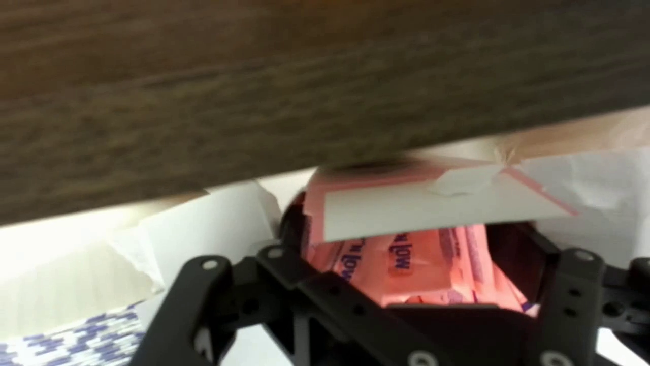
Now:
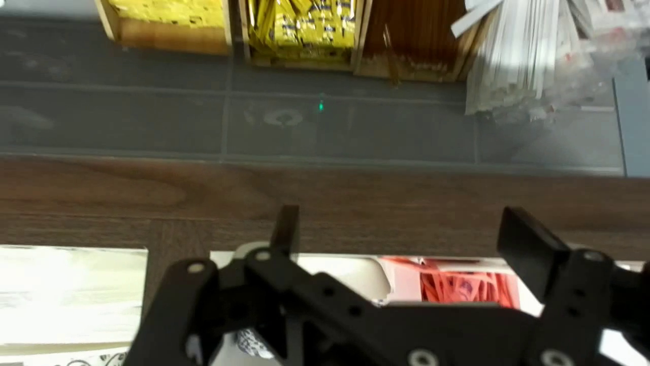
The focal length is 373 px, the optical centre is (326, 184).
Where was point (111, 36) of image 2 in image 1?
out of view
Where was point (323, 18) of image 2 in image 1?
out of view
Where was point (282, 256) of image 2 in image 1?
on the gripper
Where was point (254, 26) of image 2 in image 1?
out of view
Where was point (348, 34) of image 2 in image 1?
out of view
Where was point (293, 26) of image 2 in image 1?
out of view
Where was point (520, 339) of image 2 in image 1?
on the gripper
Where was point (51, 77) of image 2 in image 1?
out of view
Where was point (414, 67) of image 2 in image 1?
out of view
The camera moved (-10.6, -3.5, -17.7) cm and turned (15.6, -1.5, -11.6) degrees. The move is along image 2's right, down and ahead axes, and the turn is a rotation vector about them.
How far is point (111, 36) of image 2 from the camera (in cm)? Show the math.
In image 1: out of view, so can't triangulate
Depth ≈ 50.7 cm
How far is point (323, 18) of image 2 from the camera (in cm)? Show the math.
In image 1: out of view, so can't triangulate
Depth ≈ 51.3 cm
